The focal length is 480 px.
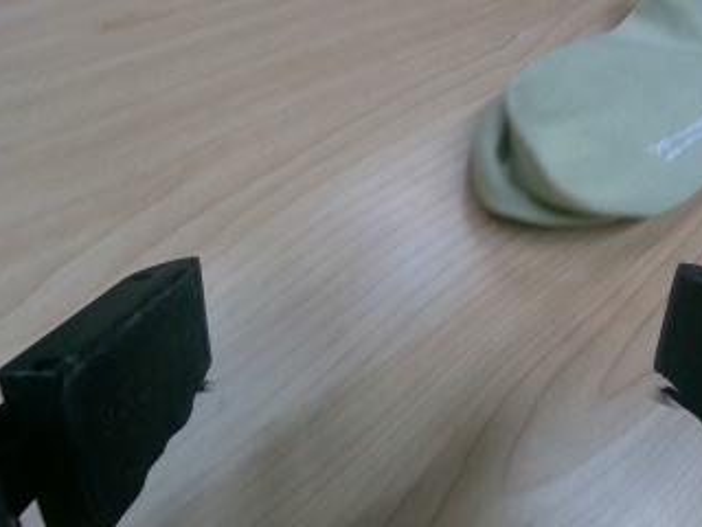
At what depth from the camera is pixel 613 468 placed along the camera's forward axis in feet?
0.392

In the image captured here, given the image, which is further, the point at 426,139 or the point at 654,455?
the point at 426,139

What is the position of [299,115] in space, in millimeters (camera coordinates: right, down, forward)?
(-19, -56, 182)

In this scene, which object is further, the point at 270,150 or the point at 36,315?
the point at 270,150

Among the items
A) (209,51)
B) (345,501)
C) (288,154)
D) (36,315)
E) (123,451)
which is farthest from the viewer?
(209,51)

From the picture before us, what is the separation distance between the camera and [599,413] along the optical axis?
127 millimetres

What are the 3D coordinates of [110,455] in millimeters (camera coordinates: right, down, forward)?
(-32, 26, 66)

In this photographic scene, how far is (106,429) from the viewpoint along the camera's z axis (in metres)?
0.065

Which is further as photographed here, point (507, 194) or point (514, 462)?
point (507, 194)

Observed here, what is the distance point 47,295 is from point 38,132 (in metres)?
0.067

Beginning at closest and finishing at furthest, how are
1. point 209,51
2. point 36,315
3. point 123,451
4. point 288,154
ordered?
point 123,451, point 36,315, point 288,154, point 209,51

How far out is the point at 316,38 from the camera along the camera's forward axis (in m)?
0.205

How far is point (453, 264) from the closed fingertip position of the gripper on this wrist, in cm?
4.1

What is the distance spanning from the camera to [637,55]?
7.71 inches

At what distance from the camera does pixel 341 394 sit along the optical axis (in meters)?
0.129

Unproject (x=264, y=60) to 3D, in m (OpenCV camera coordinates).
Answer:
(-0.035, -0.083, 0.197)

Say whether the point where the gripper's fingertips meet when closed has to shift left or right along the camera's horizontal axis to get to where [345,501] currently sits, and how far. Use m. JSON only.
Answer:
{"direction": "left", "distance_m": 0.020}

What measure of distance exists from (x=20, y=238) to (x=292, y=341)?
0.090 m

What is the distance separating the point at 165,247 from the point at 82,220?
2.9 centimetres

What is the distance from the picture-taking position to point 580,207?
14.7 centimetres

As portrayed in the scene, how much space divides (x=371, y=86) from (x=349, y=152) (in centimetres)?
3.7

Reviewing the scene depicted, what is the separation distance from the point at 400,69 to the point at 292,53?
4.5cm

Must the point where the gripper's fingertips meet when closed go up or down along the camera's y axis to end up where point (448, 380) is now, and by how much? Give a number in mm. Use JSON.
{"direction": "down", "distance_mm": 25}

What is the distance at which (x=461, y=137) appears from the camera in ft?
0.584

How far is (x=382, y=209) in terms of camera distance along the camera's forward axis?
0.160m

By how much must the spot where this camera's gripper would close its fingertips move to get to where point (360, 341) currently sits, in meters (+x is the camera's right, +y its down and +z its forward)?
(-0.016, 0.015, 0.024)

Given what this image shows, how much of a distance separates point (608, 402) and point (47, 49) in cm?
23.9
